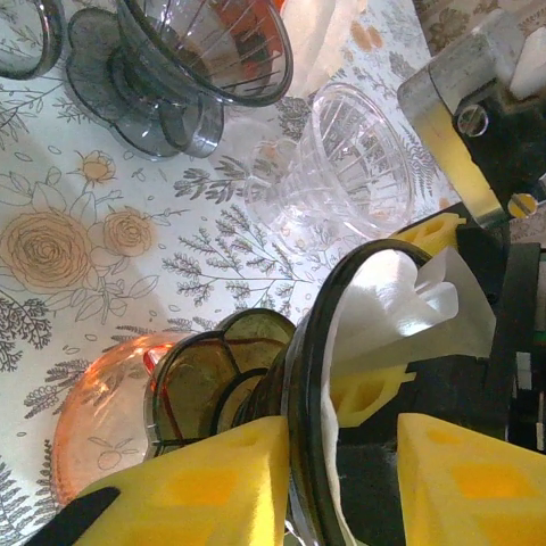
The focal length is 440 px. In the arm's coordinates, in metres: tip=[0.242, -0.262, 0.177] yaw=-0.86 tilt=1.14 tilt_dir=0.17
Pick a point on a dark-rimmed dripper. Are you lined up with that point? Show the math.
Dark-rimmed dripper: at (304, 353)
Spot straight below the gripper: (67, 462)
Gap right in the image ~ -0.012 m, after correcting for the viewing angle (in raw pixels, the point is right of the landing spot)
Gap up in the image ~ 0.015 m
Image right, in the arm's axes = (cos(yaw), sin(yaw)) = (cos(-0.86), sin(-0.86)) = (0.652, -0.758)
Image up, in the arm's axes = (-sin(yaw), cos(yaw)) = (0.758, 0.652)
Move = gap right * image right + gap up * image up = -0.012 * (0.652, -0.758) + 0.015 * (0.758, 0.652) = (0.004, 0.019) m
Target = tip + move = (0.242, -0.262) + (0.004, 0.019) = (0.246, -0.243) m
Length of the move = sqrt(0.004**2 + 0.019**2) = 0.019 m
Lined up (within 0.02 m)? 0.019 < 0.02, so yes
